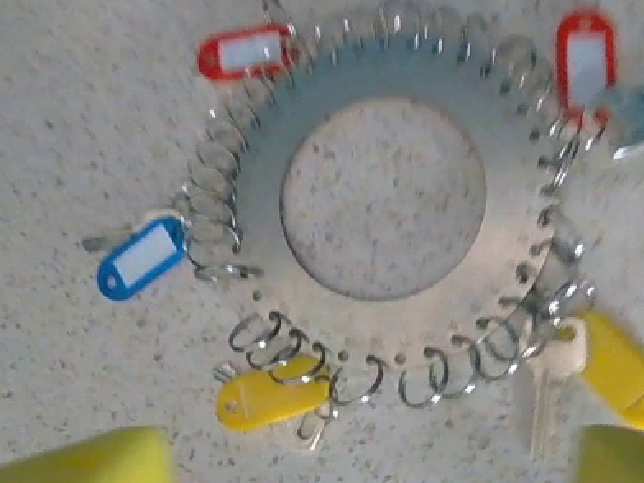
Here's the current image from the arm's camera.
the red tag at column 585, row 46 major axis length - 39 millimeters
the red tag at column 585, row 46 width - 22 millimeters
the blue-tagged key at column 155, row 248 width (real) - 23 millimeters
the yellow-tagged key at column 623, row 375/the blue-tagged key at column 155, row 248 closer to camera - the yellow-tagged key
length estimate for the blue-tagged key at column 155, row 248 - 49 millimeters
